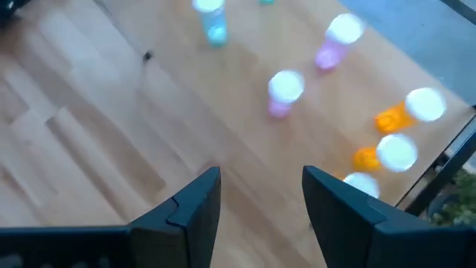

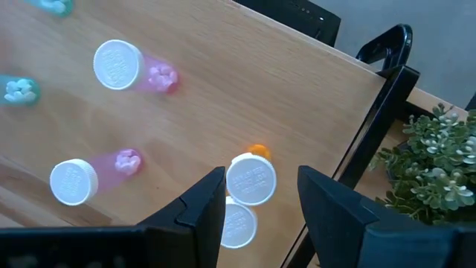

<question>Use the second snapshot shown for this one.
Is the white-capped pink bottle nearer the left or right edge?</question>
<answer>left</answer>
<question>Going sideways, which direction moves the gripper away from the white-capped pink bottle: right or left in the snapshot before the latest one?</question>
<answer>left</answer>
